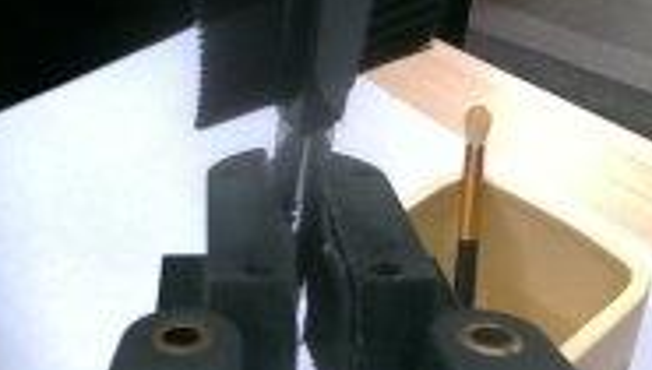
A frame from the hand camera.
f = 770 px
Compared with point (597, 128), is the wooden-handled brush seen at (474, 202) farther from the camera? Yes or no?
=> No.
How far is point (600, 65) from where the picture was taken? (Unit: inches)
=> Around 66.4 inches.
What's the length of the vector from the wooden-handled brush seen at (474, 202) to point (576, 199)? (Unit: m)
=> roughly 0.205 meters
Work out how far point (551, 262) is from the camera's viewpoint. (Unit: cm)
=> Looks like 28.6 centimeters.
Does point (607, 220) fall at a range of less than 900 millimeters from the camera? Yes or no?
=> Yes.
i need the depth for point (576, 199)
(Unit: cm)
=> Roughly 47.1 centimeters from the viewpoint.
